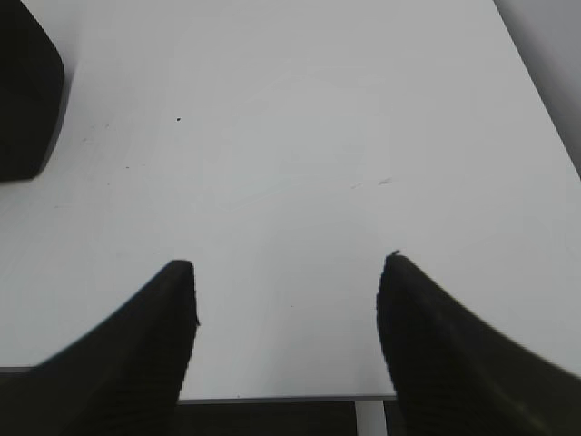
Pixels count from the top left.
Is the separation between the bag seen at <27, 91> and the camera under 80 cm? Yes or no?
Yes
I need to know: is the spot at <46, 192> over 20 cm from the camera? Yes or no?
Yes
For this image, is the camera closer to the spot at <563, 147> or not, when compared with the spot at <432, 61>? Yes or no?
Yes
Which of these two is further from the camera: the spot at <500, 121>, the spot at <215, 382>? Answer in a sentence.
Of the spot at <500, 121> and the spot at <215, 382>, the more remote from the camera is the spot at <500, 121>.
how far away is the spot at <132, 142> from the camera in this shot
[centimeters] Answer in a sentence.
In camera coordinates, the spot at <132, 142> has a depth of 43.6 cm.
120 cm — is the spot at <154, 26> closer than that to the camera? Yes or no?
Yes
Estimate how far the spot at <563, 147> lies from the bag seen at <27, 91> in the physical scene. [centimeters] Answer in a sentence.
The Euclidean distance from the bag seen at <27, 91> to the spot at <563, 147> measures 49.3 cm.
